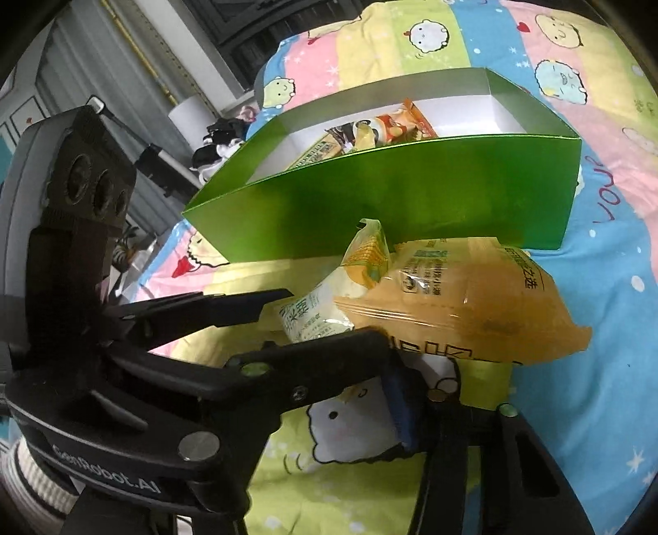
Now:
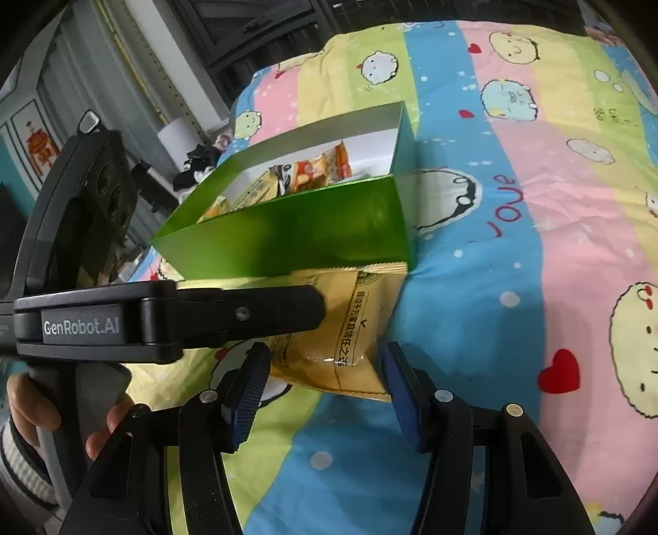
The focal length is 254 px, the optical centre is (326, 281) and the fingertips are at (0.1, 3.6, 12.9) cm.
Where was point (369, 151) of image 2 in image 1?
[448, 115]
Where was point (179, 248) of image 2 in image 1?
[220, 220]
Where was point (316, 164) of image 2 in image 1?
[398, 118]
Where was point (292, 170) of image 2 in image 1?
[376, 124]
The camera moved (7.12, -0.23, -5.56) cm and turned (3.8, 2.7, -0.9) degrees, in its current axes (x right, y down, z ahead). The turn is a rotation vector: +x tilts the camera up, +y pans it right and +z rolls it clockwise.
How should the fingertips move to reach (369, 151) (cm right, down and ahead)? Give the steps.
Match in image 1: (448, 115)
Lens distortion: too large to triangulate
Depth by eye ~ 29.0 cm
Right of the camera ~ 5.4 cm
Down from the camera ~ -16.5 cm
Offset = (right, down, depth) - fingertips = (5.4, -16.5, 29.0) - (0.1, 3.6, 12.9) = (5.3, -20.1, 16.1) cm
Between the fingers? no
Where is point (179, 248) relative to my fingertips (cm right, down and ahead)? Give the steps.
Match in image 1: (220, 220)
Lens distortion: too large to triangulate
Depth by eye ~ 22.4 cm
Right of the camera ~ -14.9 cm
Down from the camera ~ -3.4 cm
Offset = (right, down, depth) - fingertips = (-14.9, -3.4, 22.4) - (0.1, 3.6, 12.9) = (-15.0, -7.0, 9.5) cm
Between the fingers? no
